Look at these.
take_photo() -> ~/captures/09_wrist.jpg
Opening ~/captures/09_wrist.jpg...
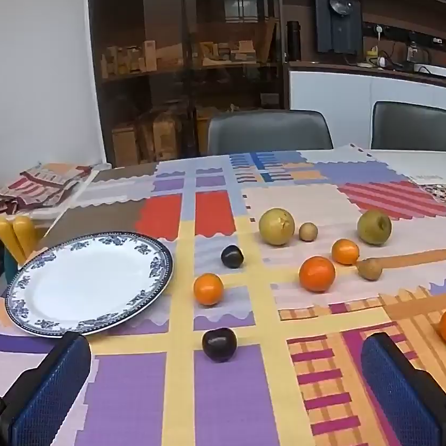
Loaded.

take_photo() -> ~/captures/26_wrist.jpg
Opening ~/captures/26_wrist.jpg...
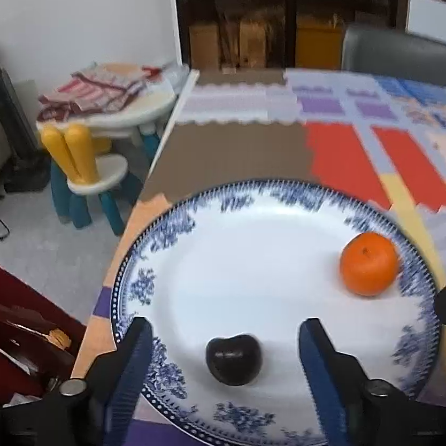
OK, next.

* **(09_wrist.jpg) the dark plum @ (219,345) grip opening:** 3.0 centimeters
